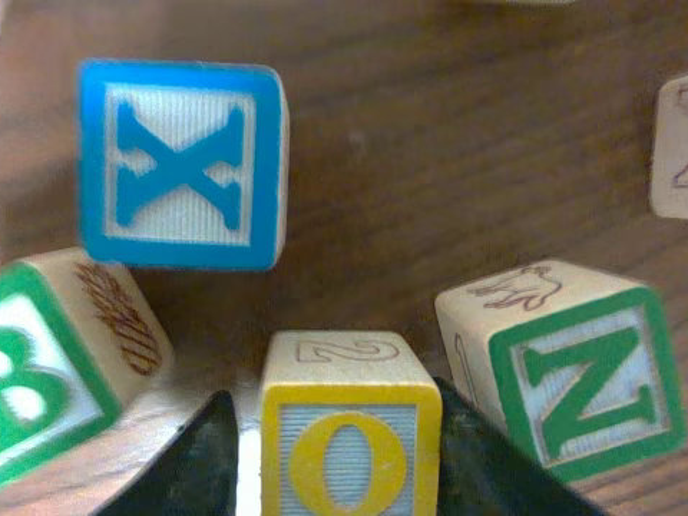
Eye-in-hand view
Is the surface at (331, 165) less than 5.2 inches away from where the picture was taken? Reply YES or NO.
YES
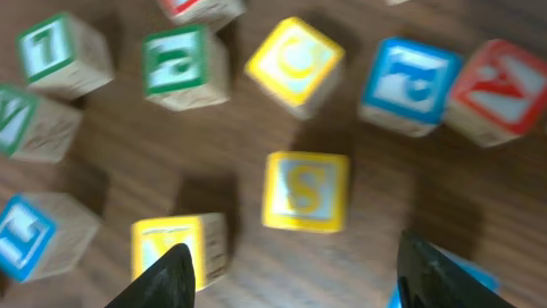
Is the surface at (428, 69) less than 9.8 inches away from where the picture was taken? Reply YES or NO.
YES
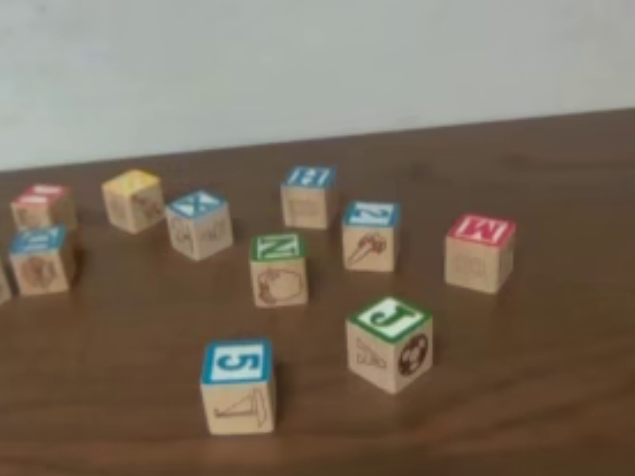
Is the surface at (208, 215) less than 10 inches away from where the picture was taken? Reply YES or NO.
NO
